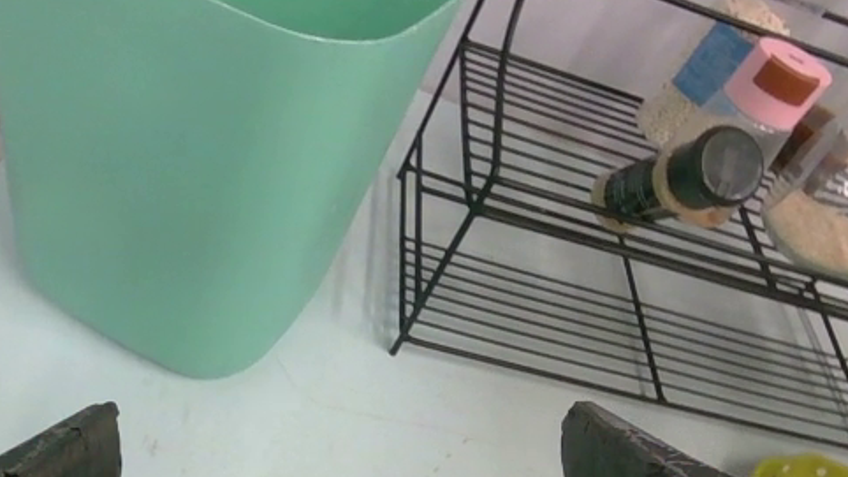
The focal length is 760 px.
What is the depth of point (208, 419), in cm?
46.3
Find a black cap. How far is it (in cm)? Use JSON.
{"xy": [718, 162], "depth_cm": 37.2}
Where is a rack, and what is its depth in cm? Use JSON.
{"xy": [583, 321], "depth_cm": 61.8}
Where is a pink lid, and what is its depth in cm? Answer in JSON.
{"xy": [780, 80], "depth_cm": 42.4}
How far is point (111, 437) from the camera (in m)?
0.148
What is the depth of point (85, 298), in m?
0.449
